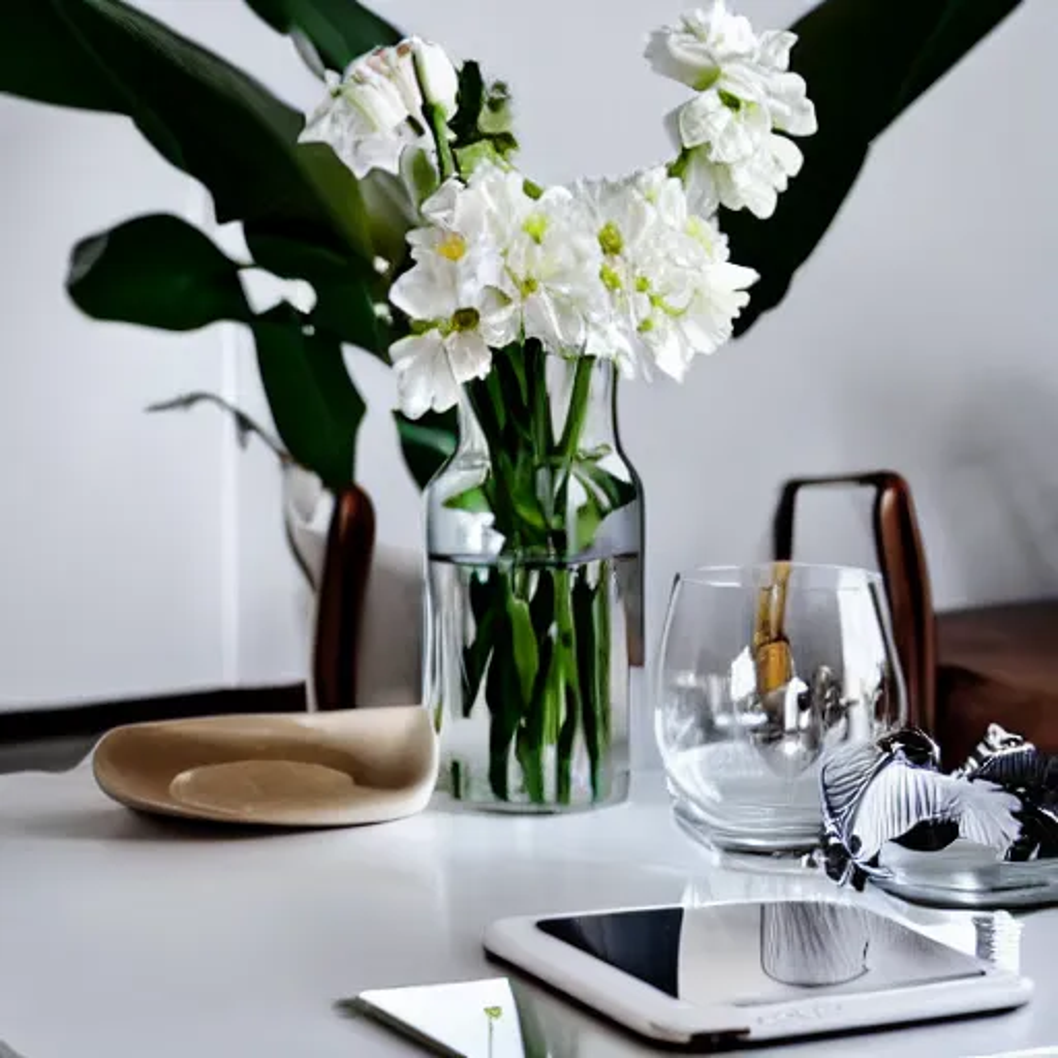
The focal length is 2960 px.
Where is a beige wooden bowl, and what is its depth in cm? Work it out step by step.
Position in the image: (275, 767)
Opposite edges: (94, 767), (437, 763)
Span in pixels = sqrt((437 - 94)**2 + (767 - 763)**2) = 343 px
Physical span ~ 12.6 cm
Depth = focal length * physical span / span in pixels = 2960 * 12.6 / 343 = 108.7 cm
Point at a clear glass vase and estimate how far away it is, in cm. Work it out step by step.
Position in the image: (536, 592)
Opposite edges: (532, 811), (540, 352)
Span in pixels = sqrt((540 - 532)**2 + (811 - 352)**2) = 459 px
Physical span ~ 16.8 cm
Depth = focal length * physical span / span in pixels = 2960 * 16.8 / 459 = 108.3 cm
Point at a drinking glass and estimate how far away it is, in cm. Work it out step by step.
Position in the image: (769, 695)
Opposite edges: (713, 846), (817, 567)
Span in pixels = sqrt((817 - 713)**2 + (846 - 567)**2) = 298 px
Physical span ~ 9.9 cm
Depth = focal length * physical span / span in pixels = 2960 * 9.9 / 298 = 98.3 cm
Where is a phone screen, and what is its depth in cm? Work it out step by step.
Position in the image: (761, 951)
Opposite edges: (538, 926), (980, 968)
Span in pixels = sqrt((980 - 538)**2 + (968 - 926)**2) = 444 px
Physical span ~ 13.0 cm
Depth = focal length * physical span / span in pixels = 2960 * 13.0 / 444 = 86.7 cm
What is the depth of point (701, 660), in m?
0.992
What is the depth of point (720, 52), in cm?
103.6
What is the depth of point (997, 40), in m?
1.416
